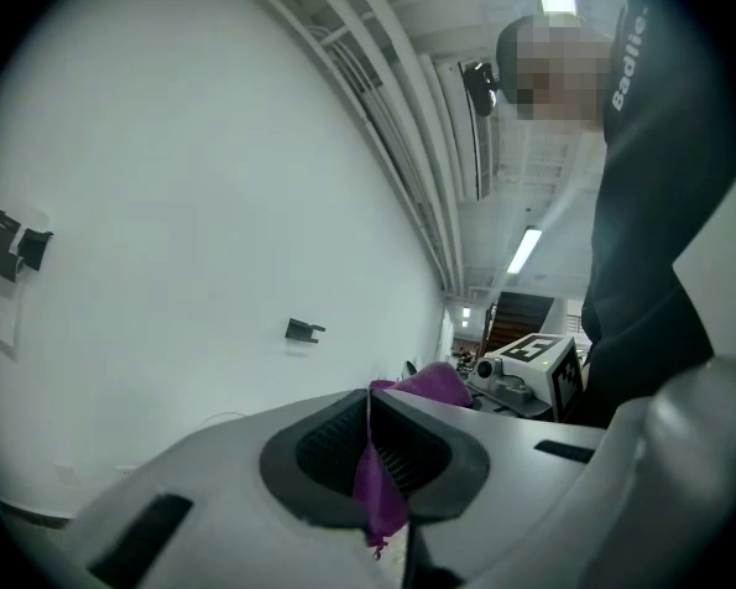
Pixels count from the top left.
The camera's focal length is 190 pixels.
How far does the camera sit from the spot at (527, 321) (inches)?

144.9 in

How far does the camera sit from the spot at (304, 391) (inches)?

37.8 in

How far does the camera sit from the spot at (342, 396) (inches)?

3.8 in

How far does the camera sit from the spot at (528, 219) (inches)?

71.9 in

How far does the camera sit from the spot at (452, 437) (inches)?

2.3 in

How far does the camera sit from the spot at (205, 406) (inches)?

20.0 in

